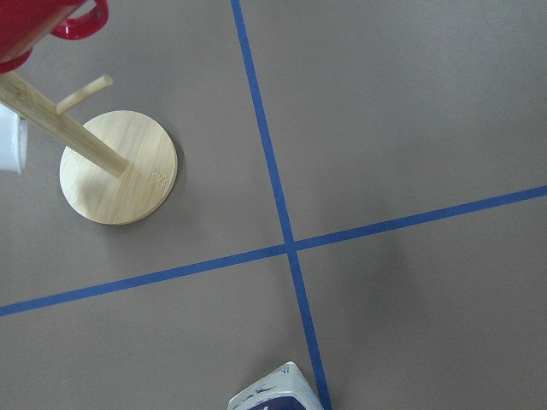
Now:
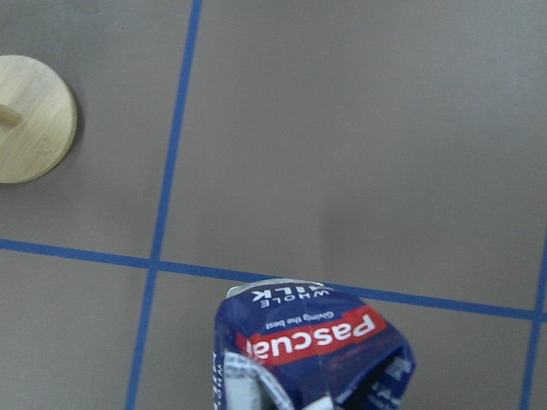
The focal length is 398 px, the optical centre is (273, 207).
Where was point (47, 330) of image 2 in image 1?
[214, 347]
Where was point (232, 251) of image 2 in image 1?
[357, 207]
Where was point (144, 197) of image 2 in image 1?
[258, 191]
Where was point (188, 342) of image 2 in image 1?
[352, 307]
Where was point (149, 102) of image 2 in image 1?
[231, 109]
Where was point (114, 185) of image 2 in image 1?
[227, 190]
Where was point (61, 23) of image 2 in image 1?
[133, 76]
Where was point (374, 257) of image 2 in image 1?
[487, 164]
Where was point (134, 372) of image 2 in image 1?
[313, 358]
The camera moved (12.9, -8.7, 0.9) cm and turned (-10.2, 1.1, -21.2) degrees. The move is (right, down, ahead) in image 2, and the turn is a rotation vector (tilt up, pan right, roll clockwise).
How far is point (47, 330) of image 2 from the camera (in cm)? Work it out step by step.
In image 1: (214, 347)
Lens distortion: small
Without the rotation = (214, 347) rotated by (10.2, -1.1, 21.2) degrees = (176, 243)
Parallax in x = 176 − 47 = 129 px
Pixels from centre = 176 − 273 = -97 px
Depth = (focal length × move right − pixels from centre × move ahead) / parallax = (398 × 12.9 − (-97) × 0.9) / 129 = (5134.2 − (-87.3)) / 129 = 5221.5 / 129 = 40.5 cm
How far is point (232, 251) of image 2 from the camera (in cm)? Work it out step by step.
In image 1: (357, 207)
Lens distortion: small
Without the rotation = (357, 207) rotated by (10.2, -1.1, 21.2) degrees = (357, 167)
Parallax in x = 357 − 232 = 125 px
Pixels from centre = 357 − 273 = 84 px
Depth = (focal length × move right − pixels from centre × move ahead) / parallax = (398 × 12.9 − 84 × 0.9) / 125 = (5134.2 − 75.6) / 125 = 5058.6 / 125 = 40.5 cm
